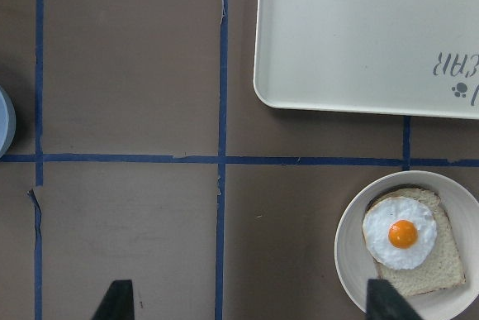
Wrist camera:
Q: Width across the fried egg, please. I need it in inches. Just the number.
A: 3.5
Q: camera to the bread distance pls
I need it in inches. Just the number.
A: 19.0
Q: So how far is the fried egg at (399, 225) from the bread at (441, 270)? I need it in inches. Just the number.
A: 3.3
